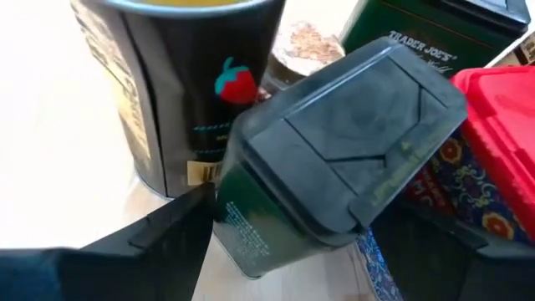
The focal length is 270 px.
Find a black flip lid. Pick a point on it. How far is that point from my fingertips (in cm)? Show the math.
Where the fingertips would meet: at (292, 195), depth ≈ 10.9 cm
Black flip lid: at (340, 138), depth ≈ 6.1 cm
Forward = object depth - fingertip depth = 6.1 - 10.9 = -4.8 cm
Right of the fingertips ≈ 0.6 cm
Down from the fingertips ≈ -2.1 cm
Total distance = sqrt(forward^2 + right^2 + down^2) = sqrt((-4.8)^2 + 0.6^2 + (-2.1)^2) = 5.3 cm
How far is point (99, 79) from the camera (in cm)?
13.7
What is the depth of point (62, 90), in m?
0.130
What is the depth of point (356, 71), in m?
0.068
